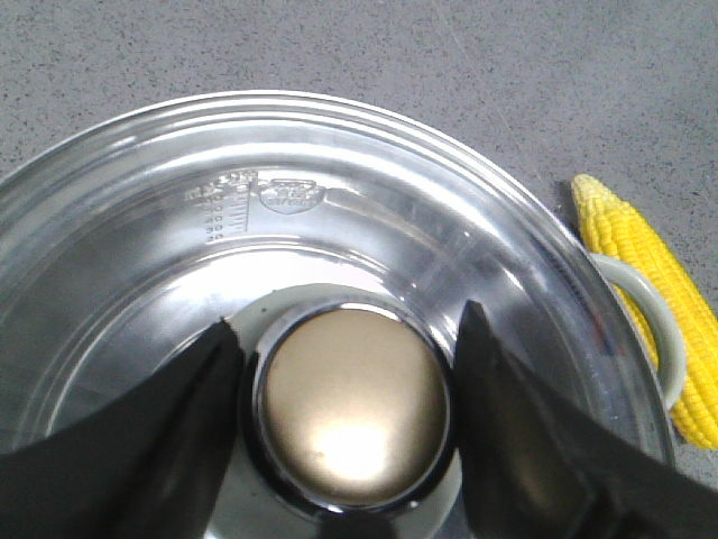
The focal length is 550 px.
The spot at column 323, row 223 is 0.097 m above the work surface.
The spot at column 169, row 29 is 0.000 m above the work surface.
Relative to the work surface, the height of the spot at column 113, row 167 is 0.135 m.
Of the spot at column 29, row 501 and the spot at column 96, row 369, the spot at column 29, row 501 is higher.
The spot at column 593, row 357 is 0.130 m above the work surface.
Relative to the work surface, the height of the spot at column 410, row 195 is 0.127 m.
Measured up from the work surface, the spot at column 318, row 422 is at 0.201 m.
